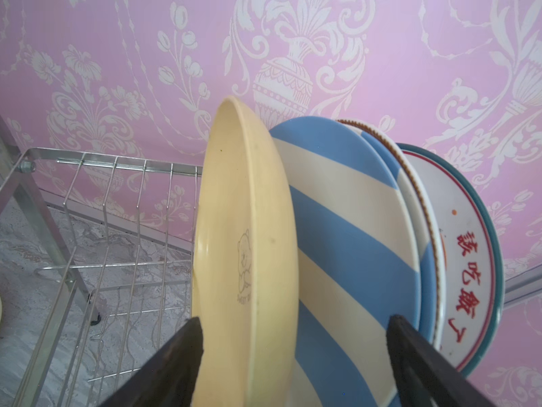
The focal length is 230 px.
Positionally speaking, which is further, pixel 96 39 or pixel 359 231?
pixel 96 39

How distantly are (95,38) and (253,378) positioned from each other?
427mm

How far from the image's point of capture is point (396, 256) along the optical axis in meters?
0.106

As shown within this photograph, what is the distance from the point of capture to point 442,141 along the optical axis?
304 millimetres

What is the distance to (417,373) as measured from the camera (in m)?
0.068

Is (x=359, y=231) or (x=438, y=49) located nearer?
(x=359, y=231)

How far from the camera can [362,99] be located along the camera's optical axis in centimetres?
29.4

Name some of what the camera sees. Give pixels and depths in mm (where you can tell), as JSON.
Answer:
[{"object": "blue-white striped plate", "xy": [347, 226], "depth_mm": 134}, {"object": "yellow plate", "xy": [245, 247]}]

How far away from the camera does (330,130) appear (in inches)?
5.77

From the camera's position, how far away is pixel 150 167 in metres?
0.243

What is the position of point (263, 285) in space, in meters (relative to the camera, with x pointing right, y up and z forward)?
(-0.002, -0.023, 0.070)

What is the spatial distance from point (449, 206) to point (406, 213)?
0.083m

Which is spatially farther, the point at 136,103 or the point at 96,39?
the point at 136,103

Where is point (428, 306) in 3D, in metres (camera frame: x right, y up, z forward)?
(0.069, -0.042, 0.094)

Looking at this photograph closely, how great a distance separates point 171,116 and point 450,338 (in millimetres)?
420

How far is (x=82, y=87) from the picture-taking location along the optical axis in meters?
0.379

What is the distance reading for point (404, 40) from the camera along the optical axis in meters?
0.244

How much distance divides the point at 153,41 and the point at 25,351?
460 millimetres
